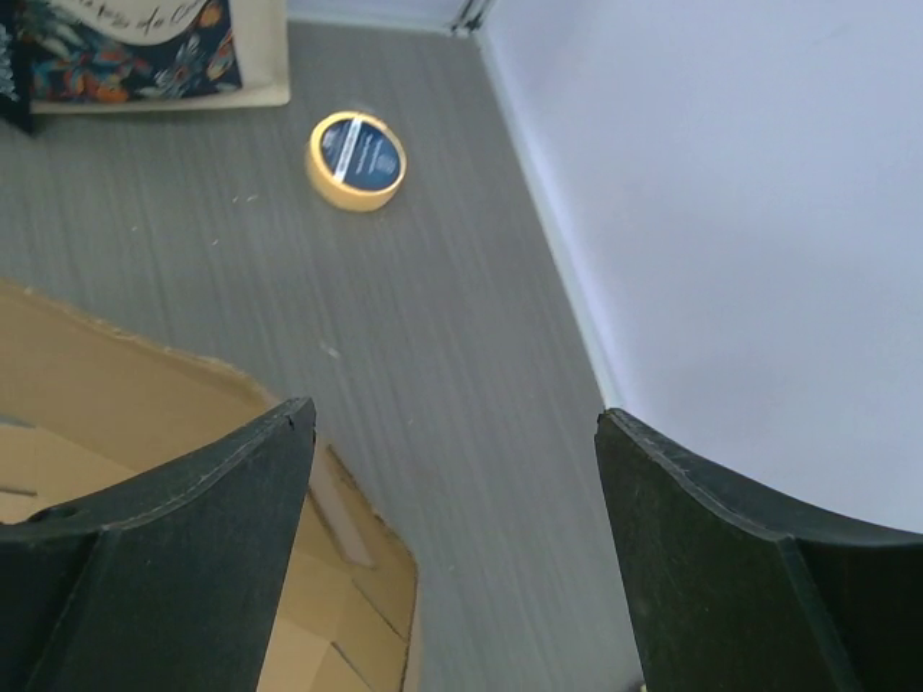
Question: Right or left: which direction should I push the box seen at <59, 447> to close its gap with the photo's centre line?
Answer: right

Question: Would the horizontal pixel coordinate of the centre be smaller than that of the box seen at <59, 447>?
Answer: no

